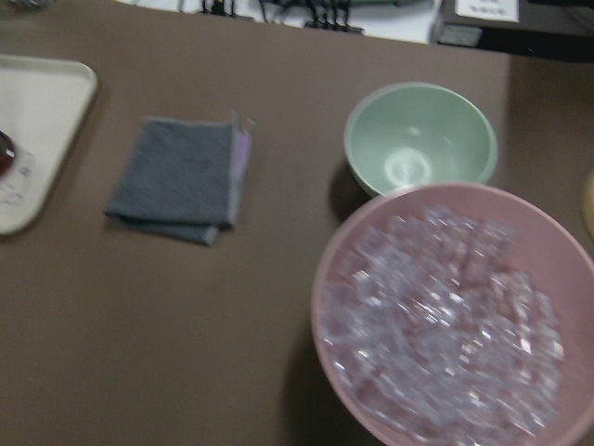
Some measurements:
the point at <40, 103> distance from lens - 0.548 metres
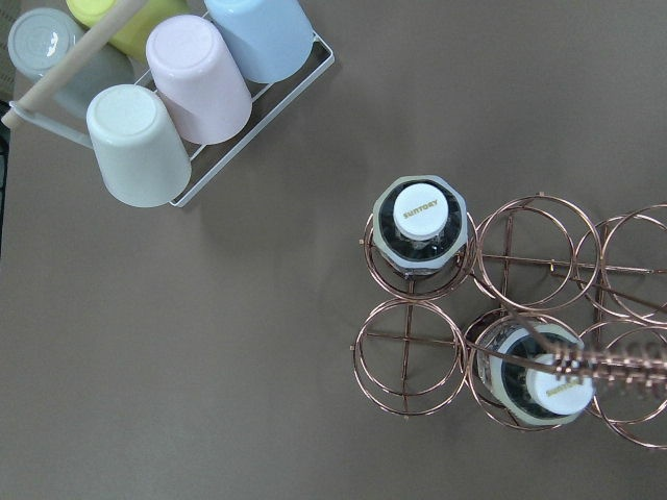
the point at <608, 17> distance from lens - 0.474 metres
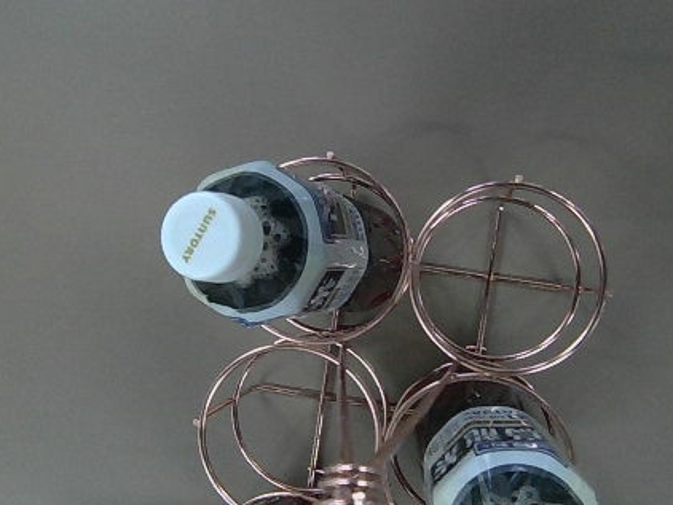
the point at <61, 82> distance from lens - 0.481 metres
